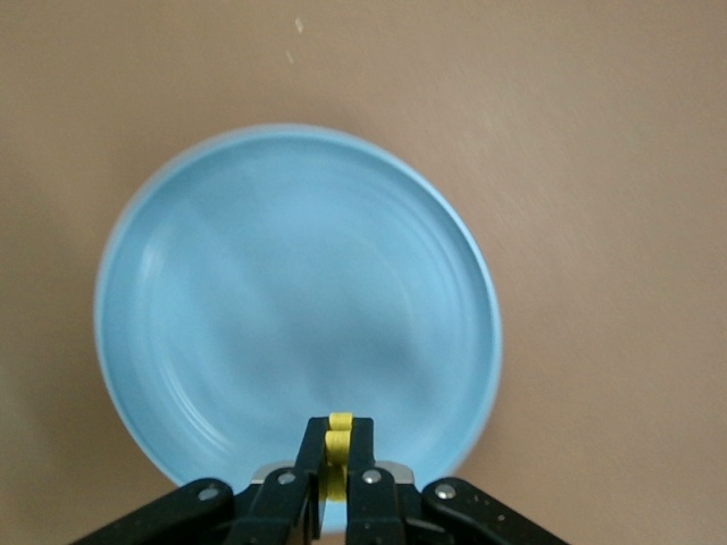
### Depth reading at the spot at pixel 577,302?
Looks like 21.6 cm.

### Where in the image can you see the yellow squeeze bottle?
No yellow squeeze bottle in view, so I can't say.

### Does the photo show a blue plate? Answer yes or no.
Yes.

